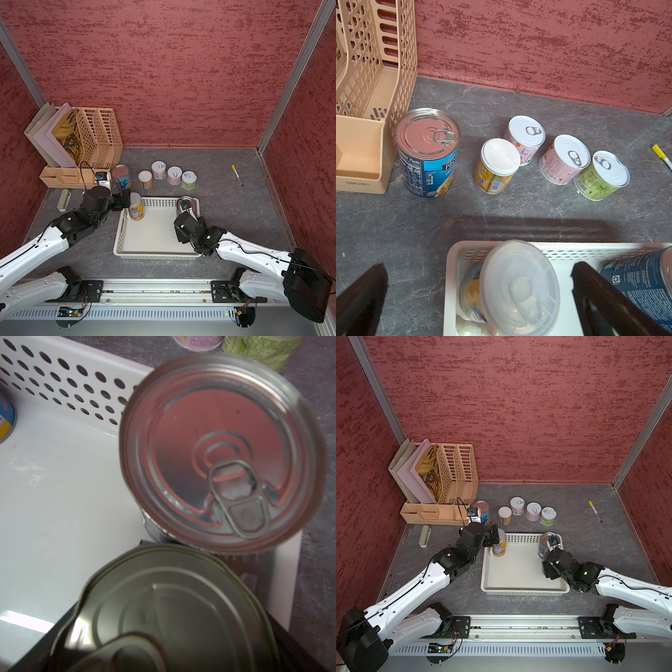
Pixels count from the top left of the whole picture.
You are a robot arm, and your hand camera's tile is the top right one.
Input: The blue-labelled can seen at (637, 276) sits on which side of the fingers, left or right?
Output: right
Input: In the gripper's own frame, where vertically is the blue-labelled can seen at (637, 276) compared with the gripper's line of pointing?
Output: 139 millimeters down
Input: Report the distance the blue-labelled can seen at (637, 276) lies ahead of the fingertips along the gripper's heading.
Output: 93 millimeters
